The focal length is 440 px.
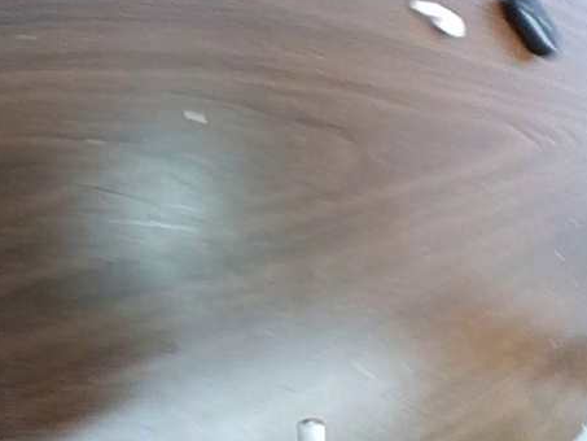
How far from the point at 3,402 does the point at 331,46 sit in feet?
0.660

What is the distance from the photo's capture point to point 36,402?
12.1 centimetres

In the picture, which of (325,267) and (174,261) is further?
(325,267)

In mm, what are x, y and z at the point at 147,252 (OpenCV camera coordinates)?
(-51, 11, 147)

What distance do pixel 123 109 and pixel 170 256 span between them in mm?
56

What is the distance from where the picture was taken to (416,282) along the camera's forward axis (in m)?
0.211

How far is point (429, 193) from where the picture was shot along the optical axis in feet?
0.727

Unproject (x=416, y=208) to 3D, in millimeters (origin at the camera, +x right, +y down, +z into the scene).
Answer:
(62, -7, 215)

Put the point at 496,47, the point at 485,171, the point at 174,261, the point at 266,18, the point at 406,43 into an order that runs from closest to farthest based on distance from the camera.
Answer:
the point at 174,261, the point at 266,18, the point at 406,43, the point at 485,171, the point at 496,47

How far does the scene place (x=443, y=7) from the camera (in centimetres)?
25.0

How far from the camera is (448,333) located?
22.1cm

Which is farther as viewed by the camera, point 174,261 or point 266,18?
point 266,18

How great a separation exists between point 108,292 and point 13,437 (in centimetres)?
6.3

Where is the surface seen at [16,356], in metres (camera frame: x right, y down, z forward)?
(-0.092, 0.043, 0.119)

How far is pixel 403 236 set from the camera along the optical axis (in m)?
0.209

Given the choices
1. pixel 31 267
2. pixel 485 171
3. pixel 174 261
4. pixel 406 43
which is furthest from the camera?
pixel 485 171

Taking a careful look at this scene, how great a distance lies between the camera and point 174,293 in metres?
0.150

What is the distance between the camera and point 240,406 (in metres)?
0.158

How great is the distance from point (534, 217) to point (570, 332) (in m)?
0.113

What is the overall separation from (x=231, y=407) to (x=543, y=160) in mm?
282

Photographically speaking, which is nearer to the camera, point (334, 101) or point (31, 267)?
point (31, 267)

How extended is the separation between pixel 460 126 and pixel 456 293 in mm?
98

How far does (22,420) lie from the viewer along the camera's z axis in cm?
11.7
